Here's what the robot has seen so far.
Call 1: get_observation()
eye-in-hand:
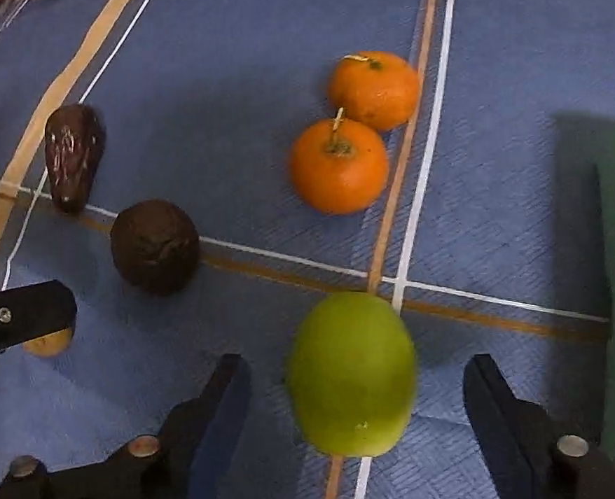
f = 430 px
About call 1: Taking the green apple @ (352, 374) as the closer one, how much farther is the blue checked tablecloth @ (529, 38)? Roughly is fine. About 0.06 m.
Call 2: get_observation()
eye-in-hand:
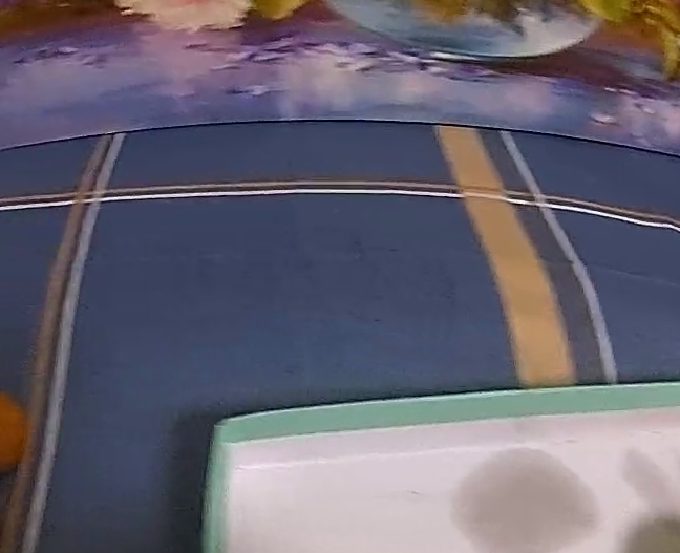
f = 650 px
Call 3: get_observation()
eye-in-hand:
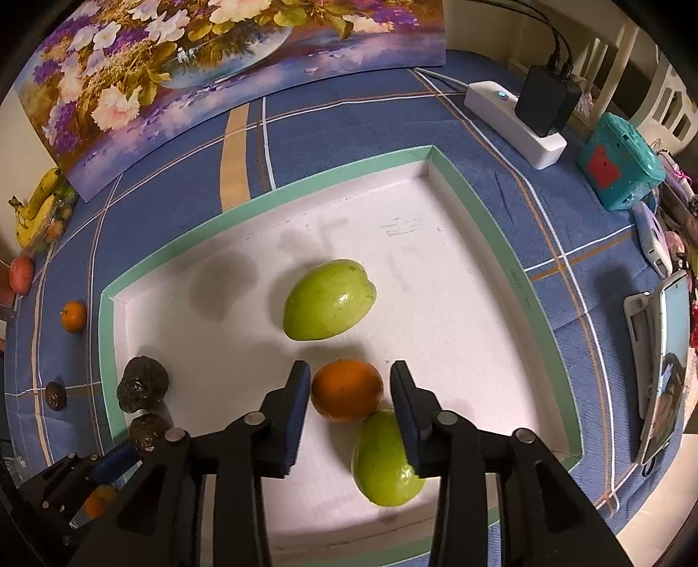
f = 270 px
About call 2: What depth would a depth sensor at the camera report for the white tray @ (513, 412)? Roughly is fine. It's about 0.23 m away.
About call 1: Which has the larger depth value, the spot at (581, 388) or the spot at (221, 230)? The spot at (221, 230) is farther.
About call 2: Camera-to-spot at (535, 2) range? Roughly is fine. About 0.35 m.
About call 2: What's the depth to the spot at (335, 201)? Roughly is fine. The spot at (335, 201) sits about 0.33 m away.
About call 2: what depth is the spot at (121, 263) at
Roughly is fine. 0.29 m.
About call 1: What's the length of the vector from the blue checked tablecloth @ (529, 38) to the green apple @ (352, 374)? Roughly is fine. About 0.18 m, straight-line.
